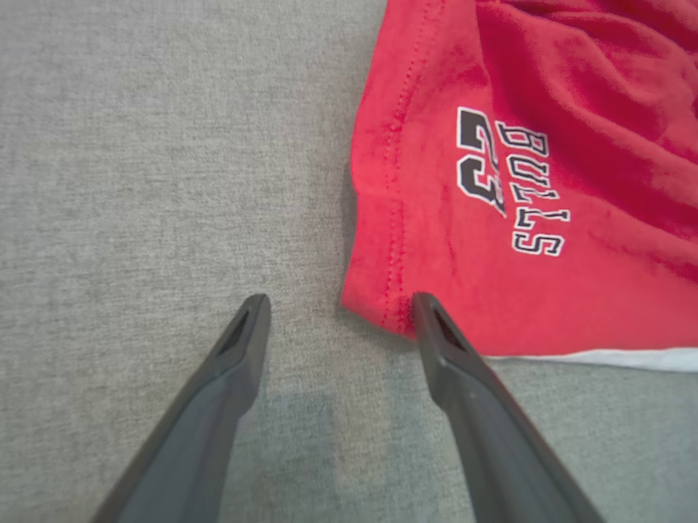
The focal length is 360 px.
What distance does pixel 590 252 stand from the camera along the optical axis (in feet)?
0.48

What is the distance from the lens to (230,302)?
4.48 inches

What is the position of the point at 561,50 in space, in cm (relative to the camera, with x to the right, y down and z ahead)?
(8.3, -8.2, 13.8)

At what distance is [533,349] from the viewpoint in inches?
5.13

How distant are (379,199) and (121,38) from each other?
0.397ft

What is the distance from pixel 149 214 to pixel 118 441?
6.9 cm

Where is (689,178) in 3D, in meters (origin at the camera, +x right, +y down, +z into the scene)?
(0.144, -0.036, 0.146)

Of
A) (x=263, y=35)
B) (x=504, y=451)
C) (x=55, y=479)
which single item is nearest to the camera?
(x=504, y=451)

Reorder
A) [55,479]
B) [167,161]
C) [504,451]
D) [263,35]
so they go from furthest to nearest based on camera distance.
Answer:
[263,35] > [167,161] > [55,479] > [504,451]

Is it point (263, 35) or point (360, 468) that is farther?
point (263, 35)

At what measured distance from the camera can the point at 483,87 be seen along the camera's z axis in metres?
0.14

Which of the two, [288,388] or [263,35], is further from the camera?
[263,35]

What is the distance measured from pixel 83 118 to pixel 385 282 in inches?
4.67

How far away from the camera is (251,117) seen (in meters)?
0.14

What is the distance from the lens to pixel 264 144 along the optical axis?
134 millimetres

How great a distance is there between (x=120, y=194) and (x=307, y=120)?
7.2 centimetres

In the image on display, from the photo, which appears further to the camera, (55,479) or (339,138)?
(339,138)

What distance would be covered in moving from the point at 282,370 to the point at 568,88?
0.15 m

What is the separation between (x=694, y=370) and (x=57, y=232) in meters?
0.26

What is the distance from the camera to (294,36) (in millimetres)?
156

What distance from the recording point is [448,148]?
0.13m

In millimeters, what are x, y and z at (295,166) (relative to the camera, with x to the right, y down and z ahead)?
(-20, -35, 134)

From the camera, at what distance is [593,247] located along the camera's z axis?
14.8 centimetres
